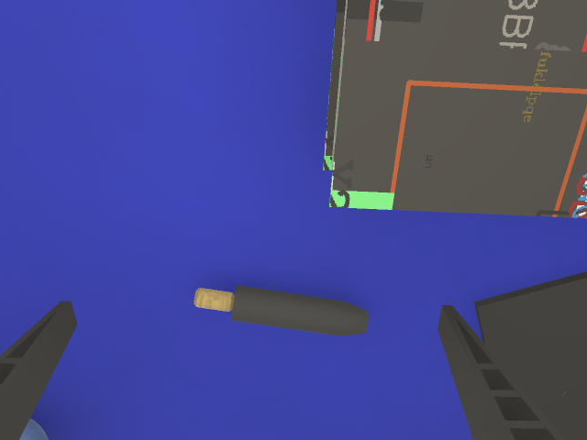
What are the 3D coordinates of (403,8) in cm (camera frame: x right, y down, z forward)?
(2.0, -3.8, 8.9)

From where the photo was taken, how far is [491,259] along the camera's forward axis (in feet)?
0.458

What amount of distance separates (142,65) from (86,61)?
13 mm

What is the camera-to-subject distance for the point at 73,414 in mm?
166

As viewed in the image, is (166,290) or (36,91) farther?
(166,290)

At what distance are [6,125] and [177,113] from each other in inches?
1.70

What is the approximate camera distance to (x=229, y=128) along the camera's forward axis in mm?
123

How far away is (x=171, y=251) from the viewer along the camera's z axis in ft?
0.453

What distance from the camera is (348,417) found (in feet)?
0.547

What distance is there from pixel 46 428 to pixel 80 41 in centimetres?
13.2

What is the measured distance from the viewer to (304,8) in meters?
0.111

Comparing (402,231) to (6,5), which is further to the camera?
(402,231)

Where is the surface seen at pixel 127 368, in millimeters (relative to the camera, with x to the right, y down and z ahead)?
(-54, 48, 157)

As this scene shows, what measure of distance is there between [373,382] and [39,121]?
0.410 ft

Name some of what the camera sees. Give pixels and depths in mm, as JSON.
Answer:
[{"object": "plug", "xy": [286, 310], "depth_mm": 136}]

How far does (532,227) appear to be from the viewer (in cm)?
13.5

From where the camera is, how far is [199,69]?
4.58 inches
